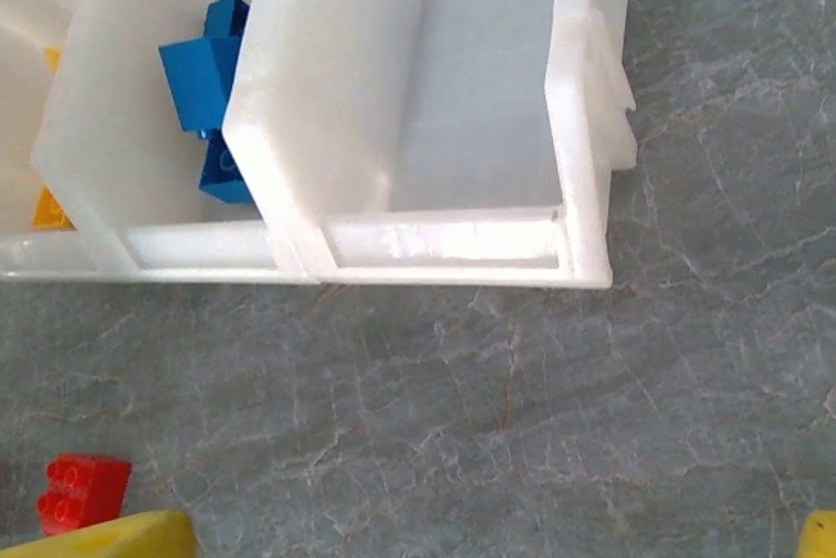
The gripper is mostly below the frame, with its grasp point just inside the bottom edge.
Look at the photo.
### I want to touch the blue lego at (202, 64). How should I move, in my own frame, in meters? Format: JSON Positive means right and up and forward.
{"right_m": -0.136, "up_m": 0.057, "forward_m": 0.230}

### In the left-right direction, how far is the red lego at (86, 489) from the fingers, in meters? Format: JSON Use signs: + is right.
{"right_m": -0.199}

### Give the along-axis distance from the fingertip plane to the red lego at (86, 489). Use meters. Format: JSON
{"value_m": 0.152}

